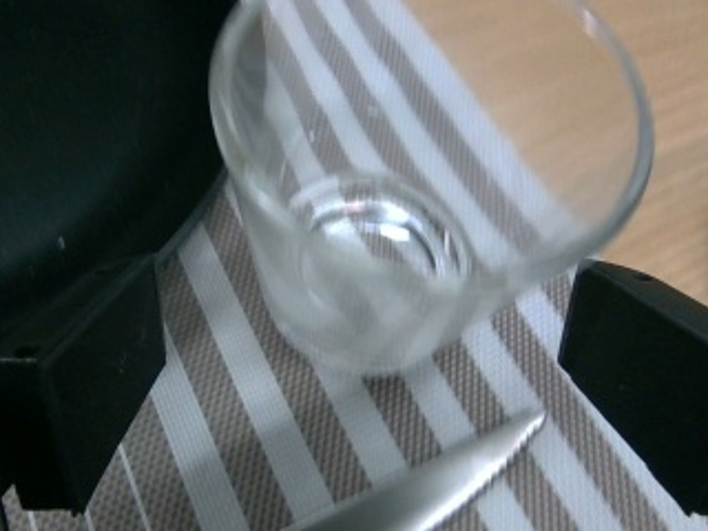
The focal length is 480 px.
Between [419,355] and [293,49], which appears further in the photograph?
[293,49]

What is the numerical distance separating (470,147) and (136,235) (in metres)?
0.123

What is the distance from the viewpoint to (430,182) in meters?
0.176

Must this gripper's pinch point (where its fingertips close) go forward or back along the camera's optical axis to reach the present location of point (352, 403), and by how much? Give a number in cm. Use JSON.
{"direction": "forward", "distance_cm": 2.7}

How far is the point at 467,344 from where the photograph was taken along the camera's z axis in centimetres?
15.3

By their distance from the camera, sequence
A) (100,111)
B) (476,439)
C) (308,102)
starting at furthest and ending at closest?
(308,102) > (100,111) > (476,439)

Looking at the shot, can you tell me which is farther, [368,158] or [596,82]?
[596,82]

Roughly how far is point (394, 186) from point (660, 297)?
10.5 cm

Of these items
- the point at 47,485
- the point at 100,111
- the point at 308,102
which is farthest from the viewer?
the point at 308,102

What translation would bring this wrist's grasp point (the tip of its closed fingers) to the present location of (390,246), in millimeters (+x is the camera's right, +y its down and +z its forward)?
(11, -14, 50)

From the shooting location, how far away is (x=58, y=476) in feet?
0.207

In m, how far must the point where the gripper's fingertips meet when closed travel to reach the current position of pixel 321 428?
0.047

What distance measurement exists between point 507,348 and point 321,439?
0.065 meters

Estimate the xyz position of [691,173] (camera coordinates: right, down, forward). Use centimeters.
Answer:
(13.0, -3.6, 19.5)

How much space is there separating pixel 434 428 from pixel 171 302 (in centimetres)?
8.8

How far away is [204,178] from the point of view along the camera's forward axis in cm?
13.7

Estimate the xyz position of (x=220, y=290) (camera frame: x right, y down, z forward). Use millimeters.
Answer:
(-42, 8, 149)

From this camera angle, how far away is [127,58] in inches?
6.63

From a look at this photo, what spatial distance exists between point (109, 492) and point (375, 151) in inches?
5.41

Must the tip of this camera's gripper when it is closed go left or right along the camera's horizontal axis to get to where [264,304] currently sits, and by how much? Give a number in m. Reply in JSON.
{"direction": "left", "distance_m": 0.029}

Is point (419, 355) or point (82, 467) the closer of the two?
point (82, 467)

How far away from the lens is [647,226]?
181 mm

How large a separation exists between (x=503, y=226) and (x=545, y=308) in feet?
0.103

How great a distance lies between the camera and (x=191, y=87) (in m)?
0.162

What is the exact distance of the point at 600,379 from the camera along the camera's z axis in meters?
0.086

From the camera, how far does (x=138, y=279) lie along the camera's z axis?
0.082 m

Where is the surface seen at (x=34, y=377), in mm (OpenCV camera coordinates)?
(-41, 14, 58)
